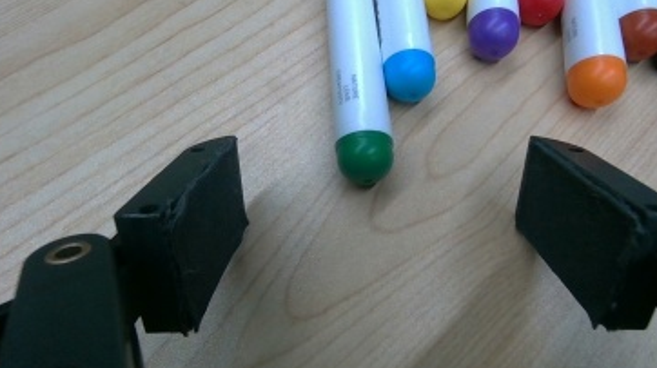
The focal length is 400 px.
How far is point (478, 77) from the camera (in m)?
0.123
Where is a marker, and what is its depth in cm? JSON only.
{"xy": [362, 109], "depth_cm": 10.0}
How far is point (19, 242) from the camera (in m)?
0.099
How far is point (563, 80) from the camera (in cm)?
12.2
